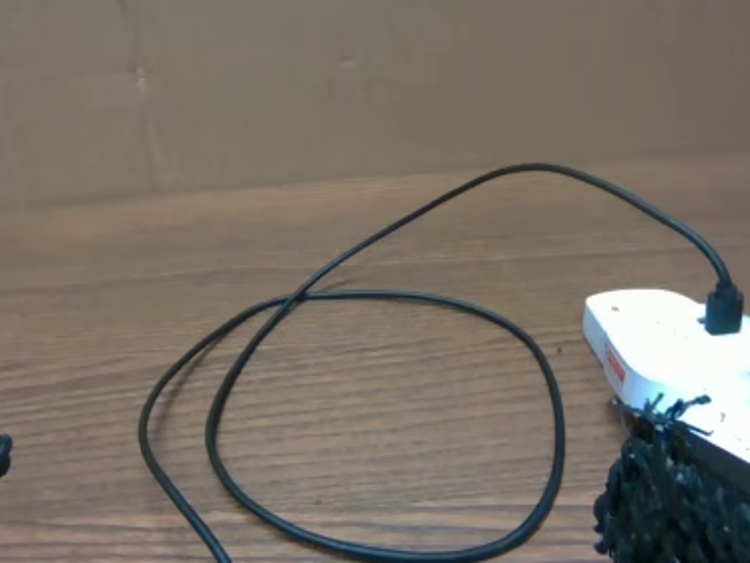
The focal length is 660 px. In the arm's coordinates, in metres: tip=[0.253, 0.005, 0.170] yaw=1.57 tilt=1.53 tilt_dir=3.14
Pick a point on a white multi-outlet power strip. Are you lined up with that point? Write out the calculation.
White multi-outlet power strip: pixel (672, 362)
Spot straight below the gripper: below the picture
Offset right in the picture ≈ 0.150 m
Offset up in the picture ≈ 0.158 m
Picture right, in the arm's axes = (cos(yaw), sin(yaw)) = (cos(1.57), sin(1.57)) = (0.001, 1.000)
Picture up, in the arm's axes = (-sin(yaw), cos(yaw)) = (-1.000, 0.001)
Move = offset right * picture right + offset up * picture up = 0.150 * (0.001, 1.000) + 0.158 * (-1.000, 0.001) = (-0.158, 0.150) m
Goal = tip + move = (0.253, 0.005) + (-0.158, 0.150) = (0.095, 0.155) m
Length of the move = sqrt((-0.158)^2 + 0.150^2) = 0.218 m
Lined up (within 0.02 m)? 0.218 >= 0.02, so no
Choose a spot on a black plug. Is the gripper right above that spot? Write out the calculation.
Black plug: pixel (722, 322)
Spot straight below the gripper: below the picture
Offset right in the picture ≈ 0.176 m
Offset up in the picture ≈ 0.169 m
Picture right, in the arm's axes = (cos(yaw), sin(yaw)) = (cos(1.57), sin(1.57)) = (0.001, 1.000)
Picture up, in the arm's axes = (-sin(yaw), cos(yaw)) = (-1.000, 0.001)
Move = offset right * picture right + offset up * picture up = 0.176 * (0.001, 1.000) + 0.169 * (-1.000, 0.001) = (-0.169, 0.176) m
Goal = tip + move = (0.253, 0.005) + (-0.169, 0.176) = (0.084, 0.181) m
Length of the move = sqrt((-0.169)^2 + 0.176^2) = 0.244 m
Lined up (within 0.02 m)? 0.244 >= 0.02, so no
